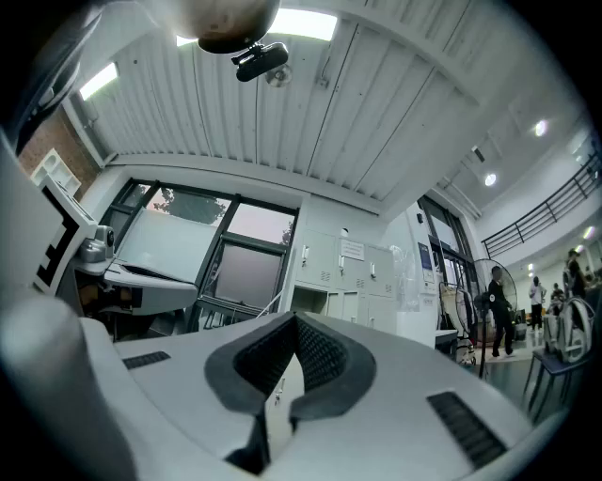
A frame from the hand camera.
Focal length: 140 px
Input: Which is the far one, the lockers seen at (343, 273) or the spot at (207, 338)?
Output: the lockers seen at (343, 273)
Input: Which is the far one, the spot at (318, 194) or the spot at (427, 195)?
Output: the spot at (427, 195)
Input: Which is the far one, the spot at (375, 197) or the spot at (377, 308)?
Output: the spot at (375, 197)
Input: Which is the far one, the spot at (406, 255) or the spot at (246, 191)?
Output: the spot at (246, 191)
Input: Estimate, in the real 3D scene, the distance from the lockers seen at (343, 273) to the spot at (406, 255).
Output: 3.1 feet
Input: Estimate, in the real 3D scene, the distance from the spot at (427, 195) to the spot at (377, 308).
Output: 14.7 feet
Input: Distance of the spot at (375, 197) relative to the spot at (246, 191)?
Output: 6.3 feet
